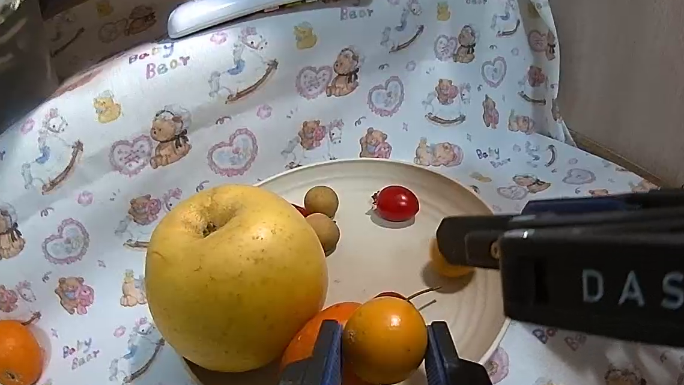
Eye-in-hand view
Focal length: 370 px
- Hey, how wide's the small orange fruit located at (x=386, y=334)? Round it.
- 0.03 m
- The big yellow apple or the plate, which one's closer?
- the big yellow apple
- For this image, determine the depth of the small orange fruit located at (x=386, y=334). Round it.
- 0.11 m
